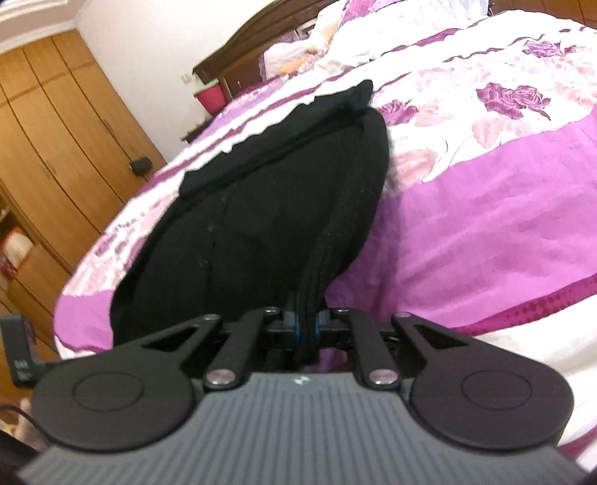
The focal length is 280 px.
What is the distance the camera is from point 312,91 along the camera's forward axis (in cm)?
65.5

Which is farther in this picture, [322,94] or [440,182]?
[322,94]

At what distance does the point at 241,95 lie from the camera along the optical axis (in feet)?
6.211

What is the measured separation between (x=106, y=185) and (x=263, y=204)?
8.011 feet

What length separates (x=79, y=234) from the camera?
1.669 meters

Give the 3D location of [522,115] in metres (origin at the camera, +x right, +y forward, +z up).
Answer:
(0.207, 0.182, 0.107)

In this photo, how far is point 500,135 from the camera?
17.9 centimetres

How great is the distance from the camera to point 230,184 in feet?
1.288

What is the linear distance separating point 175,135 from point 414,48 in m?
2.706

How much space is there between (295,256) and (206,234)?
0.147 m

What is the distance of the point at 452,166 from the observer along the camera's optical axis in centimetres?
18.8

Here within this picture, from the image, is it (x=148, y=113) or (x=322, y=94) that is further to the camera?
(x=148, y=113)

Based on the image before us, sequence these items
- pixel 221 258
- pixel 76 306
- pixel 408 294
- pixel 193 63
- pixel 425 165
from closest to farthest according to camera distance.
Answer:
pixel 408 294 → pixel 425 165 → pixel 221 258 → pixel 76 306 → pixel 193 63

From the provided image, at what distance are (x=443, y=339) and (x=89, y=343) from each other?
501 millimetres

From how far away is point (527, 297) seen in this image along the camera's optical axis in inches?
4.09

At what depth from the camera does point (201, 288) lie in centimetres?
25.8

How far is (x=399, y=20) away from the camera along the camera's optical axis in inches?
27.51

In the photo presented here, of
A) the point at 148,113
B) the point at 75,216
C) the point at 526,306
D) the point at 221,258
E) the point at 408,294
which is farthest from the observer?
the point at 148,113

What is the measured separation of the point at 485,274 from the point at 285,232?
164 millimetres

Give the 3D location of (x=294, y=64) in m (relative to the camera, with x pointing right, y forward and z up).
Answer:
(-0.049, 1.515, 1.032)

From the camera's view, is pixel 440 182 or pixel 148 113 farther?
pixel 148 113

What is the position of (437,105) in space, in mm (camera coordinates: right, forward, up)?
(150, 260, 138)

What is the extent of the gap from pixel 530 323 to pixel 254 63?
2.366 metres
